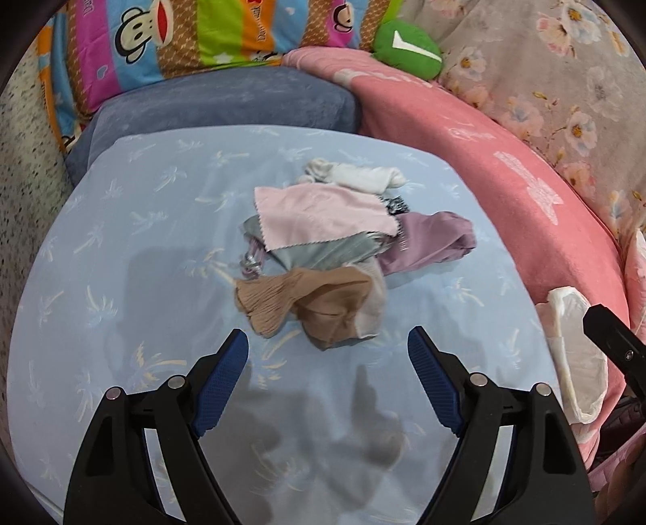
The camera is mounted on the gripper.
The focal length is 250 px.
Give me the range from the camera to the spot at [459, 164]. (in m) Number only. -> 0.439
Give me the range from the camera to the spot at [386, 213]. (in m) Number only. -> 0.235
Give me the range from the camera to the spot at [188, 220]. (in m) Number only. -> 0.218
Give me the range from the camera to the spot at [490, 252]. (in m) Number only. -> 0.293
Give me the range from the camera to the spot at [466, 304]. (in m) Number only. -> 0.231
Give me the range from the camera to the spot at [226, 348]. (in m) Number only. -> 0.094
